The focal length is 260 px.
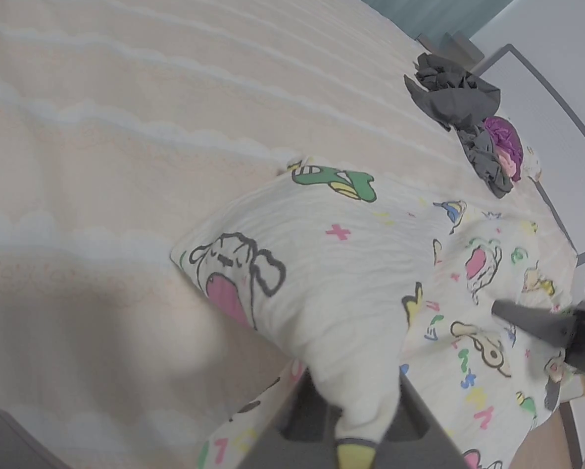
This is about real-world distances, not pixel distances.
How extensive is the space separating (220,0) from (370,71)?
267mm

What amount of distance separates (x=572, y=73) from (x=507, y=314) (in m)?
1.860

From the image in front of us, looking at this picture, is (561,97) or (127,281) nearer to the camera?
(127,281)

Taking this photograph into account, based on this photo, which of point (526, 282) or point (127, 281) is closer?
point (127, 281)

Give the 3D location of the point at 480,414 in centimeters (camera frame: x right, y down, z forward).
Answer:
(7.6, 8.2, 8.0)

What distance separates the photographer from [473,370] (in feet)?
0.296

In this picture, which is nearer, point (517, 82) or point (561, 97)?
point (561, 97)

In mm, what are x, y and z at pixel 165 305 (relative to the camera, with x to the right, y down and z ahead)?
(-56, 31, 108)

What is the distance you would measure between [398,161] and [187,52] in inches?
9.47

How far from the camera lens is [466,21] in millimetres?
1199

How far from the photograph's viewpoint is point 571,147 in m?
0.835

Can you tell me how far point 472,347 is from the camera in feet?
0.323

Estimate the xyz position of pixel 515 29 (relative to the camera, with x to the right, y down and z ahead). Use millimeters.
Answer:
(1471, -1426, 986)

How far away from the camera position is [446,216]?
15.3 centimetres

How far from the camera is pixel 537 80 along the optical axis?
0.938 meters

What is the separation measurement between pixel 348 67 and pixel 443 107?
257 mm

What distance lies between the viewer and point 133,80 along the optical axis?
0.492 feet

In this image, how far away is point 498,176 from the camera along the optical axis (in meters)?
0.408

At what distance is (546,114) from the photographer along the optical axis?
935 mm

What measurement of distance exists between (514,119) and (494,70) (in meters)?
0.423

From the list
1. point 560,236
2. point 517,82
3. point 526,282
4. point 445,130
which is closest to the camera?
point 526,282

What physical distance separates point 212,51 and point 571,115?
1810 mm

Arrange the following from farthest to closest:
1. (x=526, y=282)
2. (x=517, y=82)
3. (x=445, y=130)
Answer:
(x=517, y=82), (x=445, y=130), (x=526, y=282)
